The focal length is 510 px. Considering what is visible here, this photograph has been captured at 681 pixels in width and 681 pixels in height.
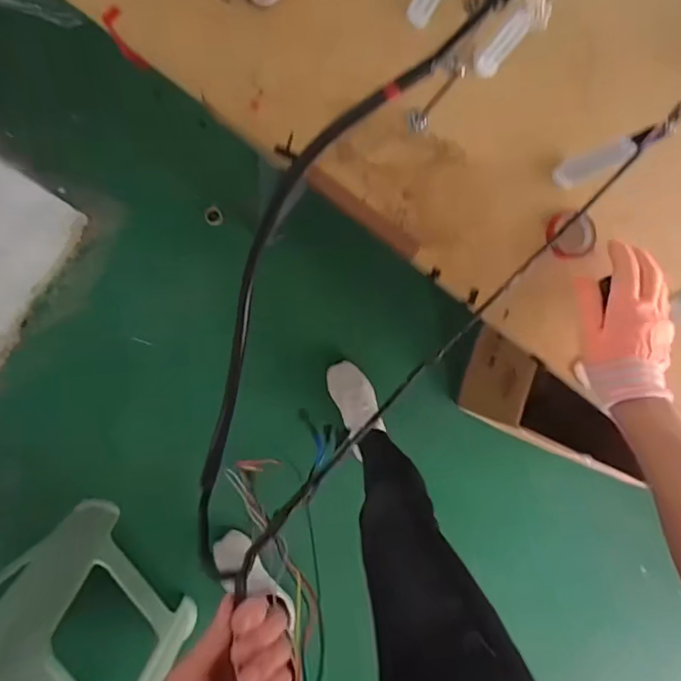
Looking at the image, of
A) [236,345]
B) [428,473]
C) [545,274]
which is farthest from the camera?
[428,473]

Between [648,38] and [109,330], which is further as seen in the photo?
[109,330]

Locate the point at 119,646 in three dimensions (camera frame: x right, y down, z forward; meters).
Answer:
(-0.389, 0.531, 0.979)

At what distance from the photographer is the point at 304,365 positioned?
51.07 inches

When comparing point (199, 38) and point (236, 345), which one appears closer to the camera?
point (199, 38)

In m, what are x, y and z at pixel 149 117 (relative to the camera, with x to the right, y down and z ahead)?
(-0.407, -0.479, 1.046)

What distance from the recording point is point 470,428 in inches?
49.05

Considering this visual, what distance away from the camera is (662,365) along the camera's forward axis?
0.446 meters

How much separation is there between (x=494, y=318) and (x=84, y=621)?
2.814 feet

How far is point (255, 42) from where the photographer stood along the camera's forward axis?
44.6 centimetres

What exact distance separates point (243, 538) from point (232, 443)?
0.207m

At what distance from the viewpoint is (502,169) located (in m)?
0.538

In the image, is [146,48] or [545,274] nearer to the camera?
[146,48]

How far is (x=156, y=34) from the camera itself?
435 mm

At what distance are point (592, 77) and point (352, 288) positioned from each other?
0.789 meters

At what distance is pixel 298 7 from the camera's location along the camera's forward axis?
17.38 inches

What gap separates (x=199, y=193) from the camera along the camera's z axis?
113.3cm

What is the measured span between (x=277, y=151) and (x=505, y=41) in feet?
0.779

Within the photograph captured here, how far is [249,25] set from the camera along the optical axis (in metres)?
0.443

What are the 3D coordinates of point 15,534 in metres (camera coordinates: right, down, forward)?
(-0.716, 0.419, 1.203)

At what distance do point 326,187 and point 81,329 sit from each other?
89.8 centimetres

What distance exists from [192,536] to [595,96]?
1.120 meters

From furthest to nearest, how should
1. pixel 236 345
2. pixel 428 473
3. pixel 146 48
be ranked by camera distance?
1. pixel 428 473
2. pixel 236 345
3. pixel 146 48
